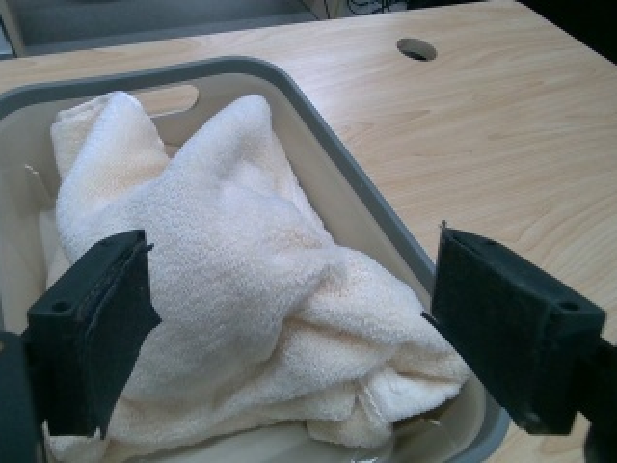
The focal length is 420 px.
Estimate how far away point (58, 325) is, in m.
0.065
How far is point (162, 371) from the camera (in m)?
0.166
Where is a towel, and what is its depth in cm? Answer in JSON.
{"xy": [226, 222], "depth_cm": 16.6}
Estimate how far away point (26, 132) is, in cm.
25.7
